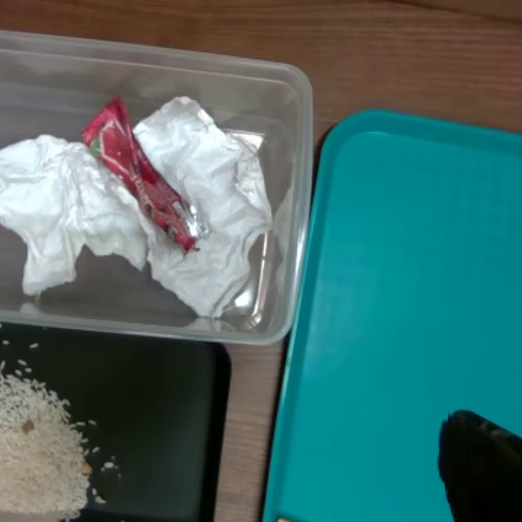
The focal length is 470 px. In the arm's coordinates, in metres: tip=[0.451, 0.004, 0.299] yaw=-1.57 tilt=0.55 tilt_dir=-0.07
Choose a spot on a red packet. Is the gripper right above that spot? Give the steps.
Red packet: pixel (110, 142)
Spot straight below the gripper: (200, 344)
Error right in the image ≈ -0.071 m
Error up in the image ≈ 0.151 m
Image right, in the arm's axes = (cos(yaw), sin(yaw)) = (cos(-1.57), sin(-1.57)) = (0.001, -1.000)
Image up, in the arm's axes = (-sin(yaw), cos(yaw)) = (1.000, 0.001)
Move = error right × image right + error up × image up = -0.071 × (0.001, -1.000) + 0.151 × (1.000, 0.001) = (0.151, 0.071) m
New position = tip + move = (0.451, 0.004) + (0.151, 0.071) = (0.602, 0.075) m
Distance to move = √(0.151² + 0.071²) = 0.167 m
Lined up (within 0.02 m)? 0.167 ≥ 0.02, so no
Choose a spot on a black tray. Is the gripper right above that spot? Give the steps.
Black tray: pixel (144, 384)
Spot straight below the gripper: (200, 344)
Error right in the image ≈ -0.046 m
Error up in the image ≈ -0.039 m
Image right, in the arm's axes = (cos(yaw), sin(yaw)) = (cos(-1.57), sin(-1.57)) = (0.001, -1.000)
Image up, in the arm's axes = (-sin(yaw), cos(yaw)) = (1.000, 0.001)
Move = error right × image right + error up × image up = -0.046 × (0.001, -1.000) + (-0.039) × (1.000, 0.001) = (-0.039, 0.046) m
New position = tip + move = (0.451, 0.004) + (-0.039, 0.046) = (0.412, 0.050) m
Distance to move = √((-0.039)² + 0.046²) = 0.060 m
Lined up (within 0.02 m)? 0.060 ≥ 0.02, so no
